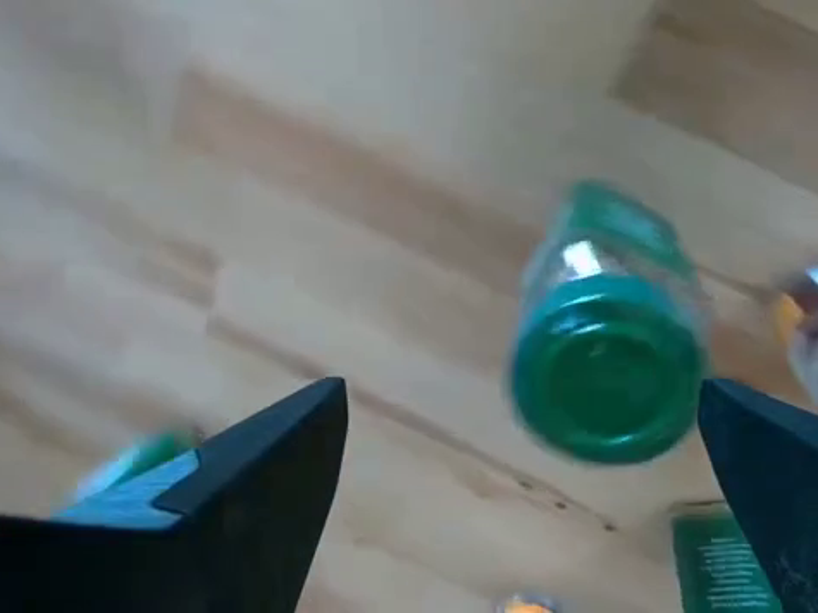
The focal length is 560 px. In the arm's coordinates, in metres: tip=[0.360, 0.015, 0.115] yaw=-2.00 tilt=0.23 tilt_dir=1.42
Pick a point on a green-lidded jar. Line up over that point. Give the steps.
Green-lidded jar: at (605, 376)
Spot straight below the gripper: (538, 359)
Gap right in the image ≈ 0.014 m
Gap up in the image ≈ -0.002 m
Image right, in the arm's axes = (cos(yaw), sin(yaw)) = (cos(-2.00), sin(-2.00)) = (-0.416, -0.909)
Image up, in the arm's axes = (-sin(yaw), cos(yaw)) = (0.909, -0.416)
Move = gap right · image right + gap up · image up = 0.014 · (-0.416, -0.909) + (-0.002) · (0.909, -0.416) = (-0.008, -0.012) m
Goal = tip + move = (0.360, 0.015) + (-0.008, -0.012) = (0.352, 0.003) m
Length of the move = √((-0.008)² + (-0.012)²) = 0.014 m
Lined up to begin with (within 0.02 m)? 0.014 < 0.02, so yes
